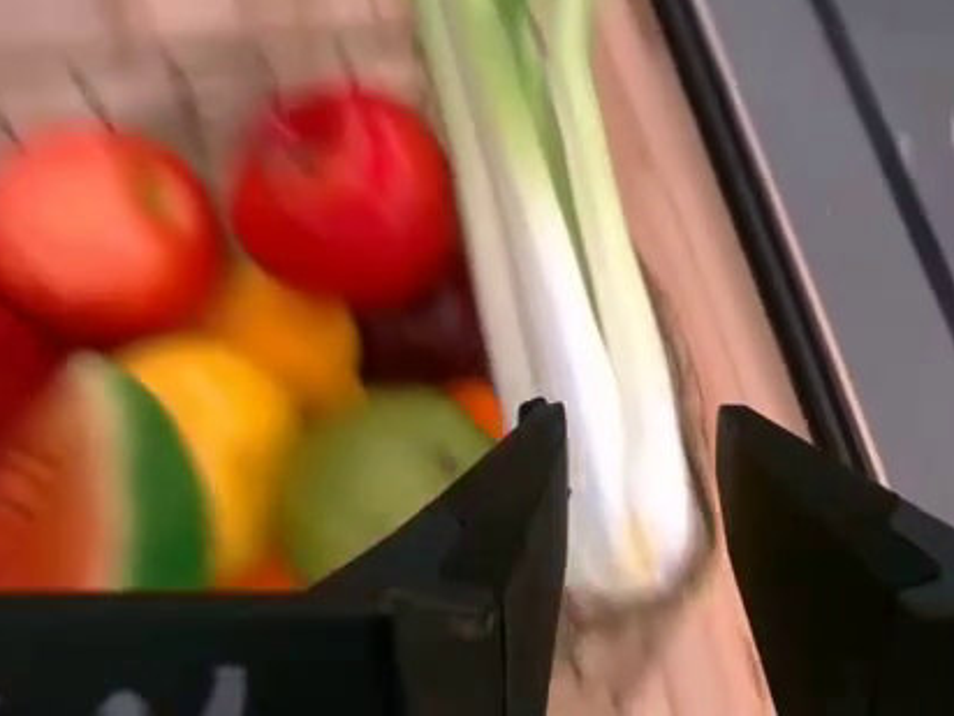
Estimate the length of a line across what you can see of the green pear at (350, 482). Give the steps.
Real size ≈ 6.3 cm
Edge pixels: (281, 537), (452, 403)
Size in the image = sqrt((452 - 281)^2 + (537 - 403)^2) = 217 px
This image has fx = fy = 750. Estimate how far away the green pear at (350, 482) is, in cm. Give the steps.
Distance = focal length * real size / size in the image = 750 * 6.3 / 217 = 21.8 cm
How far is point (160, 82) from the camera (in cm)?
37.2
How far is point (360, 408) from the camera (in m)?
0.23
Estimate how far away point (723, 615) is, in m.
0.39
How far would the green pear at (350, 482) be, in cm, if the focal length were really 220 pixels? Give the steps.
Distance = focal length * real size / size in the image = 220 * 6.3 / 217 = 6.4 cm
